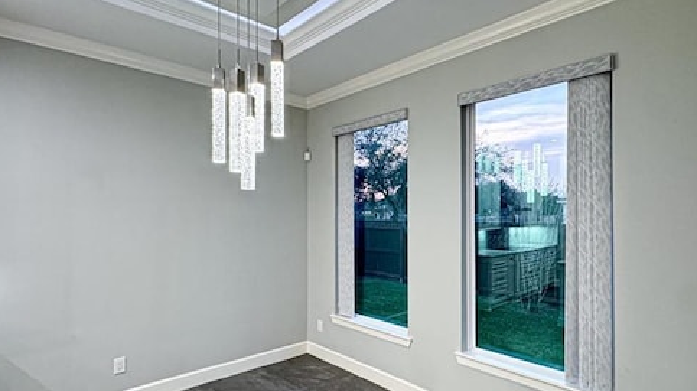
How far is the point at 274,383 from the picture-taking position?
11.6 ft

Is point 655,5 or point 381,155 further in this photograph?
point 381,155

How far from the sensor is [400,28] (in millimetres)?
2754

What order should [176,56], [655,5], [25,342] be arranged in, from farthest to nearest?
[176,56], [25,342], [655,5]

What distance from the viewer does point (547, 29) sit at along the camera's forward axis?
8.20ft

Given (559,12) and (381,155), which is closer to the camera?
(559,12)

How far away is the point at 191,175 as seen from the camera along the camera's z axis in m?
3.53

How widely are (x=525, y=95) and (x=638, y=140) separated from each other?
29.6 inches

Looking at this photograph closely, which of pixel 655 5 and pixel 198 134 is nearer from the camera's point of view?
pixel 655 5

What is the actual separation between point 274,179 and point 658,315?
3219 millimetres

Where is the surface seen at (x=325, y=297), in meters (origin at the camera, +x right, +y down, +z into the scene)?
(-0.24, 1.06, 4.14)

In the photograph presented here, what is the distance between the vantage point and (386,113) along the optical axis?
11.6ft

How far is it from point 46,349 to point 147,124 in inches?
70.5

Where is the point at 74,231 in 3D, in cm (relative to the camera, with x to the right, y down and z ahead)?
(-198, 27, 295)

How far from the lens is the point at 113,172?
3.13 meters

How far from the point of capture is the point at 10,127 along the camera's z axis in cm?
273

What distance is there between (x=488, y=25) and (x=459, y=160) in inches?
36.0

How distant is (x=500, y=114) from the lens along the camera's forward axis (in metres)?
2.84

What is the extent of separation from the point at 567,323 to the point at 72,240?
3373 mm

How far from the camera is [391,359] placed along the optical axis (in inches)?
135

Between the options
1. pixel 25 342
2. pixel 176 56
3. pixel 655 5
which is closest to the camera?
pixel 655 5

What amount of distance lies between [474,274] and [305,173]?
7.06 ft

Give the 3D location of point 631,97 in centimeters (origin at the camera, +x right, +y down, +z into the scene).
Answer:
(151, -52, 217)
